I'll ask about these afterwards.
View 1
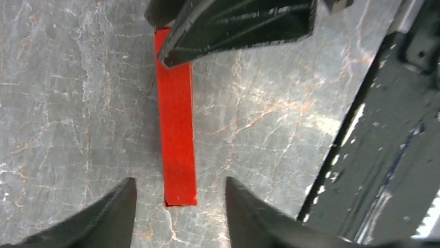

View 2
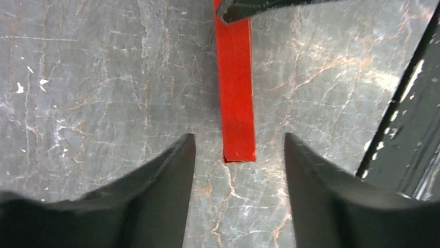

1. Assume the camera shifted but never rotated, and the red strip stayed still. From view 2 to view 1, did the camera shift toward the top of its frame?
yes
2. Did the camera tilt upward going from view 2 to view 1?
yes
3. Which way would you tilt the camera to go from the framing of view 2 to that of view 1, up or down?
up
